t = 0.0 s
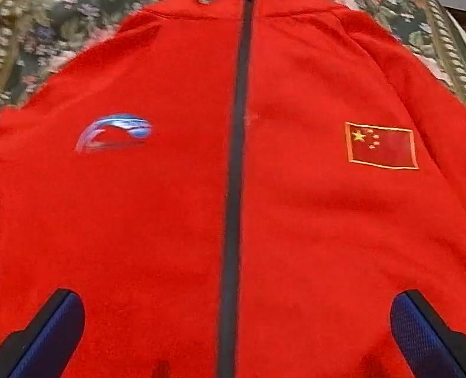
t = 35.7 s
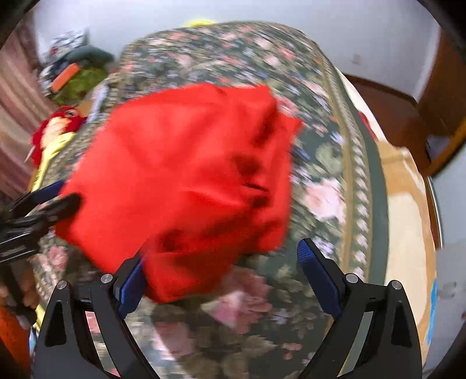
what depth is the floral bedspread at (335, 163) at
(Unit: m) 0.208 meters
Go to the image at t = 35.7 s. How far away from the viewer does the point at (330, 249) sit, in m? 0.160 meters
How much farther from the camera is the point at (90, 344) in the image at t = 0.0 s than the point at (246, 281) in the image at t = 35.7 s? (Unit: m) 0.047 meters
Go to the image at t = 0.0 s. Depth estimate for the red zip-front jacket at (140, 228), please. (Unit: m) 0.234 meters
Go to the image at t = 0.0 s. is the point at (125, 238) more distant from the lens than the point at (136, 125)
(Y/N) N
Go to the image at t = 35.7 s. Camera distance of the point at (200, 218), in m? 0.112 meters
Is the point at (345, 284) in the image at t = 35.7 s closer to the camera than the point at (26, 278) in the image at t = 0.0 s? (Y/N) Y
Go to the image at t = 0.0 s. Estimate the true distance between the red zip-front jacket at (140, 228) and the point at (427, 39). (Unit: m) 0.444 meters
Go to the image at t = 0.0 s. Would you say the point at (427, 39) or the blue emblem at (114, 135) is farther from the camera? The point at (427, 39)
